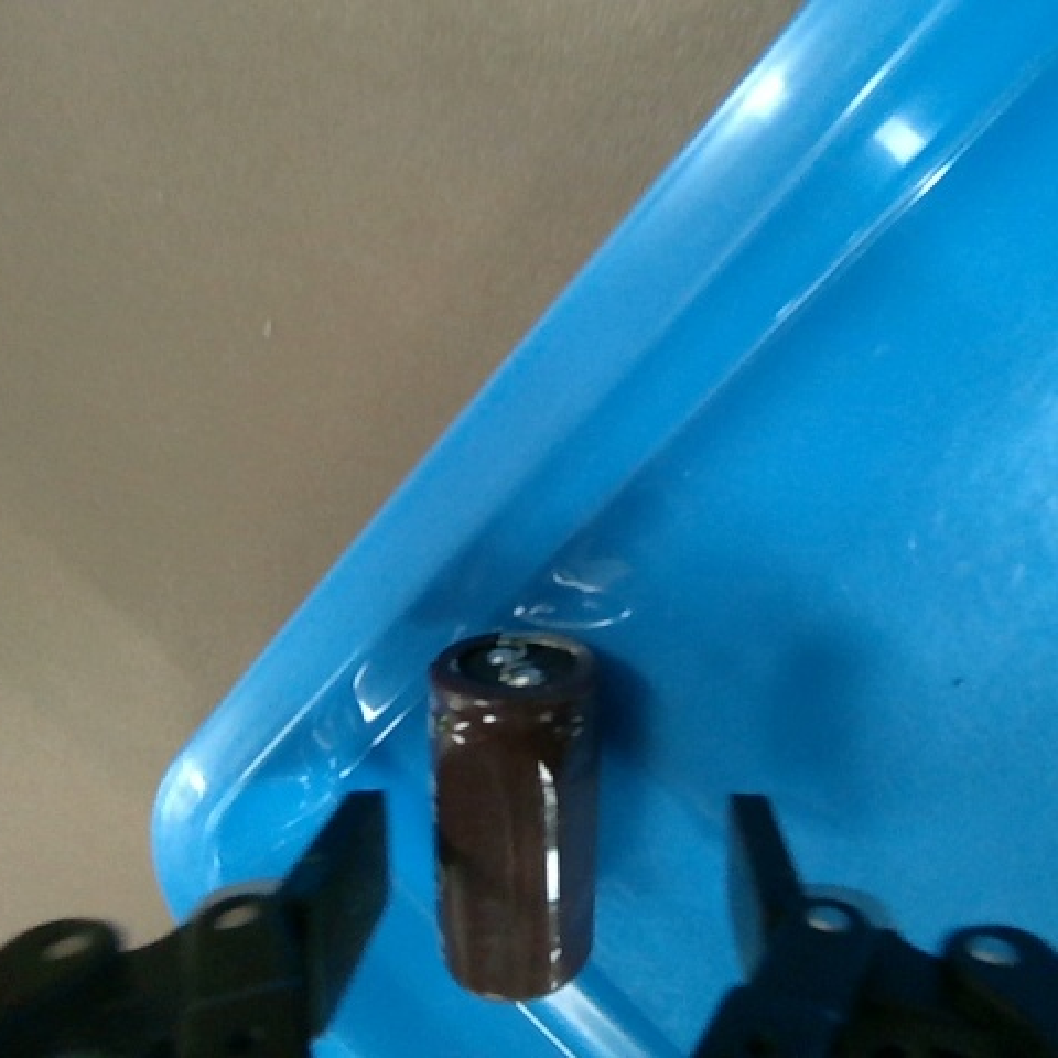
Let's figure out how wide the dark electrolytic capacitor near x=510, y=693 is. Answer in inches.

~1.0in

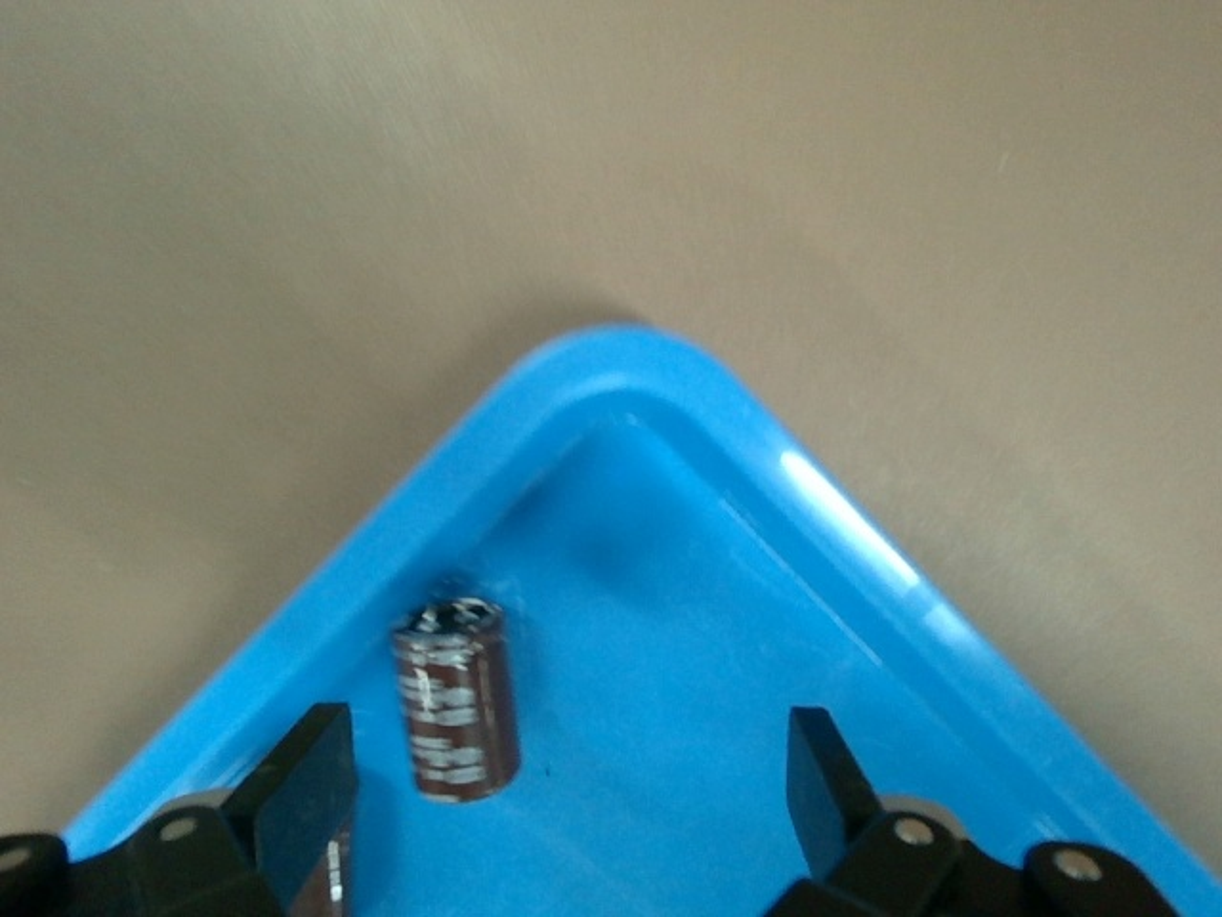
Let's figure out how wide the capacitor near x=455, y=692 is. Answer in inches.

~1.0in

